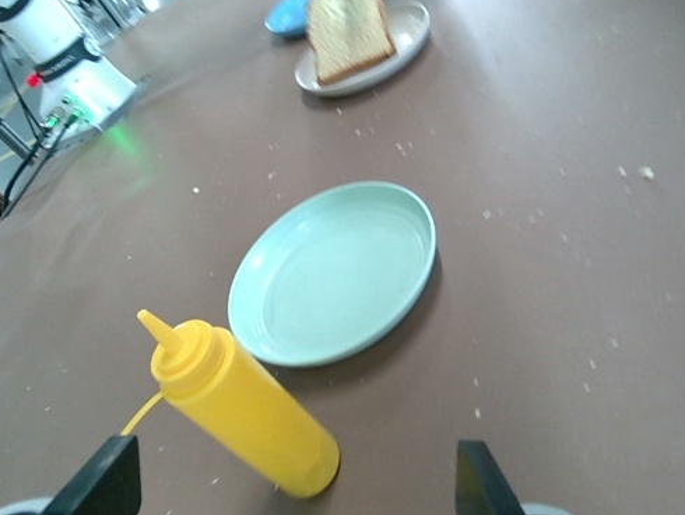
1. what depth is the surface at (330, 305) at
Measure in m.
It's roughly 0.46 m from the lens.
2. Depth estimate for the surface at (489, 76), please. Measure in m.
It's 0.59 m away.
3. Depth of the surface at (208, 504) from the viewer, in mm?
It's about 392 mm away.
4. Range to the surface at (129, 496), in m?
About 0.14 m.
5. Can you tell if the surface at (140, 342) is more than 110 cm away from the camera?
no
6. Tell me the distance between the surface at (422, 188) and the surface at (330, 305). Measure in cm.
Just about 15 cm.
